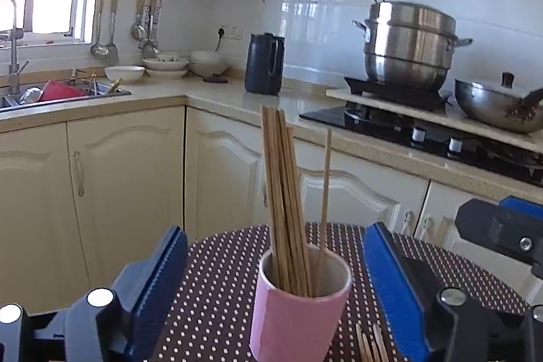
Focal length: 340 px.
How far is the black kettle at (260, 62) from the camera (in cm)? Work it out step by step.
Actual span ≈ 13.0 cm
Opposite edges: (246, 61), (282, 65)
Span in pixels = √((282 − 246)² + (65 − 61)²) = 36 px
Depth = focal length × actual span / span in pixels = 340 × 13.0 / 36 = 122.8 cm
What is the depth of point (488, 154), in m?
0.765
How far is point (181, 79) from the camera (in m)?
1.393
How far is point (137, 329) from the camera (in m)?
0.065
